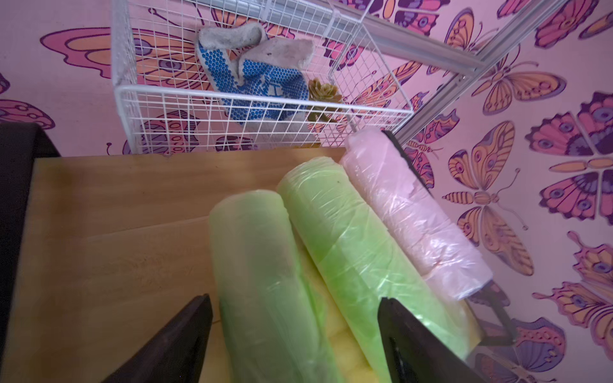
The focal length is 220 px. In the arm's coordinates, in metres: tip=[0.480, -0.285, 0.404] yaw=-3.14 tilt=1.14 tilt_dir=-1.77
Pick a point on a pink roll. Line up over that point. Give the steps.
Pink roll: at (445, 258)
Where the gripper would land: (268, 320)
Offset right in the picture ≈ 0.113 m
Offset up in the picture ≈ 0.035 m
Picture right, in the arm's axes = (cos(yaw), sin(yaw)) = (cos(-3.14), sin(-3.14)) = (-1.000, -0.002)
Picture up, in the arm's axes = (-sin(yaw), cos(yaw)) = (0.002, -1.000)
Move = offset right · picture right + offset up · picture up = 0.113 · (-1.000, -0.002) + 0.035 · (0.002, -1.000) = (-0.113, -0.035) m
Goal = tip + move = (0.480, -0.285) + (-0.113, -0.035) = (0.367, -0.320) m
Length of the move = √((-0.113)² + (-0.035)²) = 0.118 m
Lined up to begin with (within 0.02 m)? 0.118 ≥ 0.02, so no
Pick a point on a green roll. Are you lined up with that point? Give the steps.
Green roll: at (367, 270)
Where the gripper would land: (268, 320)
Offset right in the picture ≈ 0.043 m
Offset up in the picture ≈ 0.020 m
Picture right, in the arm's axes = (cos(yaw), sin(yaw)) = (cos(-3.14), sin(-3.14)) = (-1.000, -0.002)
Picture up, in the arm's axes = (-sin(yaw), cos(yaw)) = (0.002, -1.000)
Move = offset right · picture right + offset up · picture up = 0.043 · (-1.000, -0.002) + 0.020 · (0.002, -1.000) = (-0.043, -0.020) m
Goal = tip + move = (0.480, -0.285) + (-0.043, -0.020) = (0.437, -0.305) m
Length of the move = √((-0.043)² + (-0.020)²) = 0.047 m
Lined up (within 0.02 m)? 0.047 ≥ 0.02, so no
